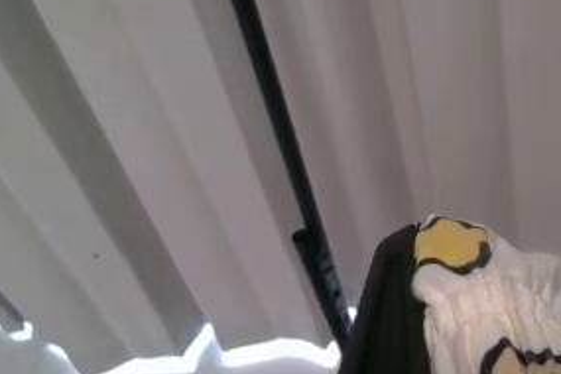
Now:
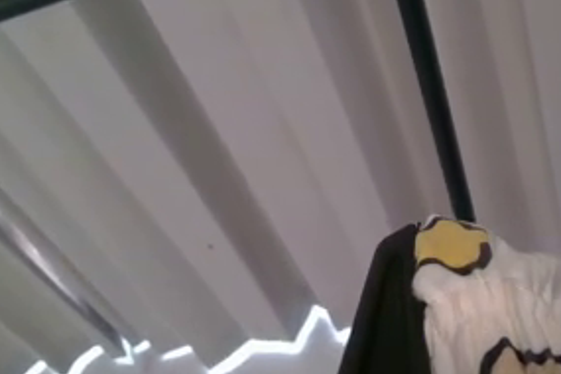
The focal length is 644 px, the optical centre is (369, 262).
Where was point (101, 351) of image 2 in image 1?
out of view
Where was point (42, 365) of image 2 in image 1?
out of view
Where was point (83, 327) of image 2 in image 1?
out of view
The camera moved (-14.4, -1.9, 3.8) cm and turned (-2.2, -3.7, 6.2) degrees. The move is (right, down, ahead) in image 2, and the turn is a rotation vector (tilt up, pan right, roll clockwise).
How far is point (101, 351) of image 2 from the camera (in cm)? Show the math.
Same point in image 1: out of view, so can't triangulate
Depth ≈ 177.7 cm
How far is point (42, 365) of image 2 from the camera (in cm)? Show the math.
Same point in image 1: out of view, so can't triangulate
Depth ≈ 181.4 cm
